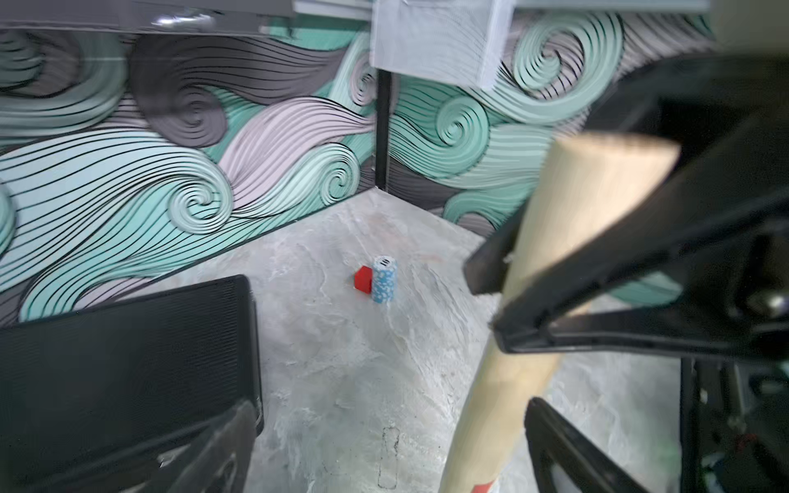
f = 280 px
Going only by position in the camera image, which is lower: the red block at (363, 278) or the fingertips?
the fingertips
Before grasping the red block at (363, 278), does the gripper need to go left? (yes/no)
yes
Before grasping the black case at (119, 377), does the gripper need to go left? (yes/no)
yes
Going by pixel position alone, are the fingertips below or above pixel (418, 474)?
above
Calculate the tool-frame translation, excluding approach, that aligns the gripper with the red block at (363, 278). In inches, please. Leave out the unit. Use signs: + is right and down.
[-1.8, 6.6]
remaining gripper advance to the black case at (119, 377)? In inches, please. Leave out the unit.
5.5
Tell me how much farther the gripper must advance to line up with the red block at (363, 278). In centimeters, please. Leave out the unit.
34.5
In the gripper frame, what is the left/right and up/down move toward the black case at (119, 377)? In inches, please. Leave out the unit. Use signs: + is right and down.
[-11.1, 6.0]
